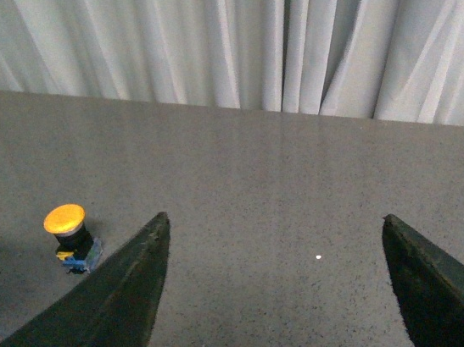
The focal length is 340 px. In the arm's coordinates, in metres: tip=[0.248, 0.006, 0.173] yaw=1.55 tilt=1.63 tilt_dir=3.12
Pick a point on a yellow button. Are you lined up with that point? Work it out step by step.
Yellow button: at (64, 219)
Where the gripper would land if it went straight down: below the picture
Error right in the picture ≈ -0.194 m
Error up in the picture ≈ 0.184 m
Picture right, in the arm's axes = (cos(yaw), sin(yaw)) = (cos(1.55), sin(1.55)) = (0.021, 1.000)
Picture up, in the arm's axes = (-sin(yaw), cos(yaw)) = (-1.000, 0.021)
Move = error right · picture right + error up · picture up = -0.194 · (0.021, 1.000) + 0.184 · (-1.000, 0.021) = (-0.188, -0.190) m
New position = tip + move = (0.248, 0.006) + (-0.188, -0.190) = (0.060, -0.184) m
Length of the move = √((-0.188)² + (-0.190)²) = 0.267 m
Lined up (within 0.02 m)? 0.267 ≥ 0.02, so no
